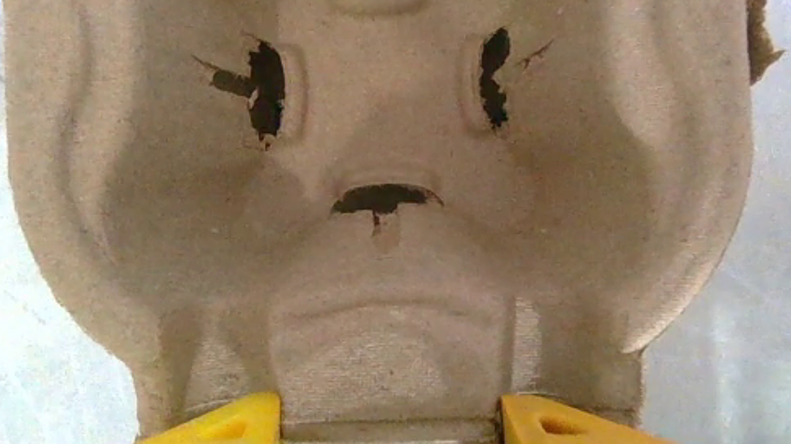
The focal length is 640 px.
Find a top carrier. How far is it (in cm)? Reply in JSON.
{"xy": [376, 93], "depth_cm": 12.8}
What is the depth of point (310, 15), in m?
0.126
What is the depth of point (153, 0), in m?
0.100
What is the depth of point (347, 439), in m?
0.087
